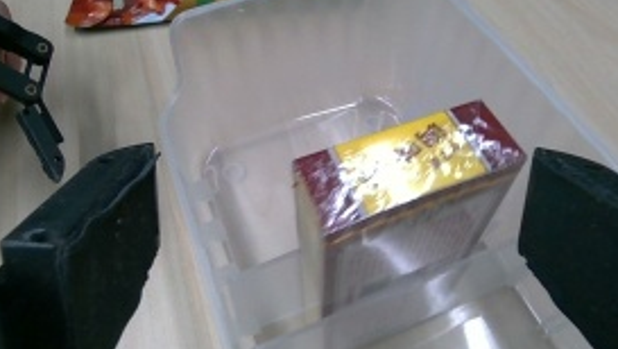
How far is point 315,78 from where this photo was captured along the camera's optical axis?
0.906 ft

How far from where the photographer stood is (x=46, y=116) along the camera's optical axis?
9.55 inches

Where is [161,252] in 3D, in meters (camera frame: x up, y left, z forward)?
(-0.040, 0.076, 0.253)

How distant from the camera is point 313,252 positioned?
143mm

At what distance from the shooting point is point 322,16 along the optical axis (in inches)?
9.68

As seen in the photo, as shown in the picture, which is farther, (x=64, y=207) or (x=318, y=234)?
(x=318, y=234)

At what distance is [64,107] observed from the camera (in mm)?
307

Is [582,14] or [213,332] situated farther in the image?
[582,14]

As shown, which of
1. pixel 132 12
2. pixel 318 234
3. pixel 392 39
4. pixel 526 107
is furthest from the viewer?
pixel 132 12

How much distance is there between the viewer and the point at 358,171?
0.13 meters

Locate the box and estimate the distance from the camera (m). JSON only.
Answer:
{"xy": [406, 171], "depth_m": 0.129}

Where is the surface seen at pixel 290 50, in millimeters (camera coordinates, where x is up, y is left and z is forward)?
(65, 10, 254)

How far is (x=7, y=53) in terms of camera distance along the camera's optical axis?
24.6 cm

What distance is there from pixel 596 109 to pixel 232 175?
22.4 cm

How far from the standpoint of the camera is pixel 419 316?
218mm

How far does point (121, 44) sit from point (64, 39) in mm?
44

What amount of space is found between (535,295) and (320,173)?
157mm

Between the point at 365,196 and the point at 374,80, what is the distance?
0.597 feet
